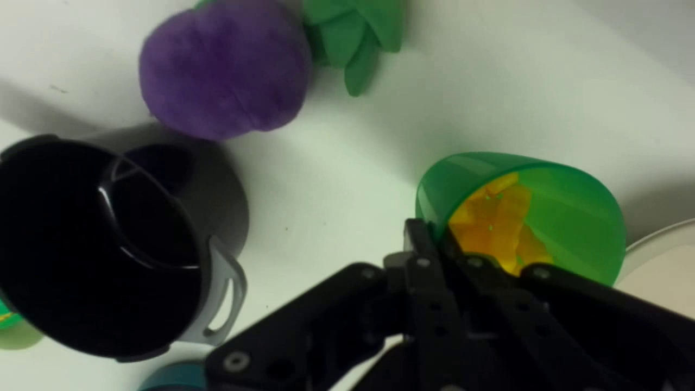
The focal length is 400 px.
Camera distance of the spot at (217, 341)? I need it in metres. The camera sees the spot at (217, 341) at a depth of 0.209 m.
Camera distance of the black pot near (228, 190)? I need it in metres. The camera sees the black pot near (228, 190) at a depth of 0.240 m.
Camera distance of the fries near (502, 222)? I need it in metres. The camera sees the fries near (502, 222) at a depth of 0.207 m.
